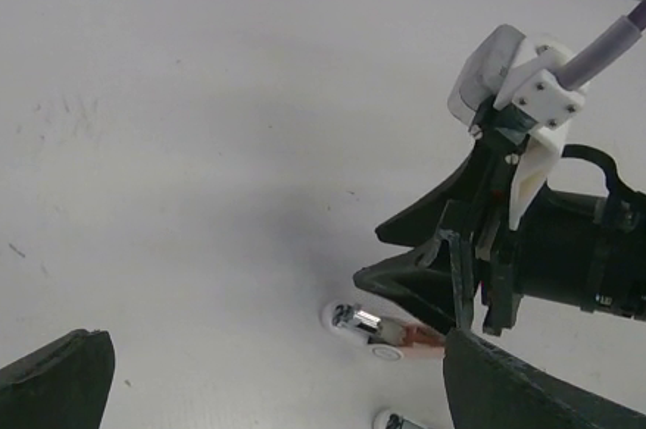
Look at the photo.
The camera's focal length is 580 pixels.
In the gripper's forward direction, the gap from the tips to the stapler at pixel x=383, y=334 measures 0.15 metres.
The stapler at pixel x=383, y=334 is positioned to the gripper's right.
